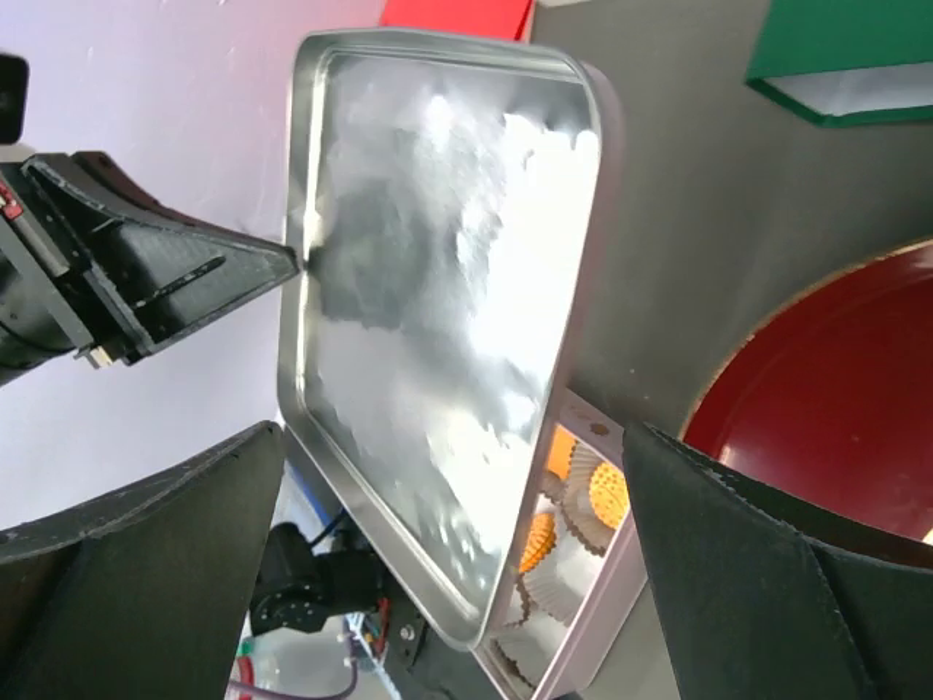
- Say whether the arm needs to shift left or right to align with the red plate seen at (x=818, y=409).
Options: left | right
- right
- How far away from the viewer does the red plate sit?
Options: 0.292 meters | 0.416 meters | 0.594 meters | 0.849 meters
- 0.292 meters
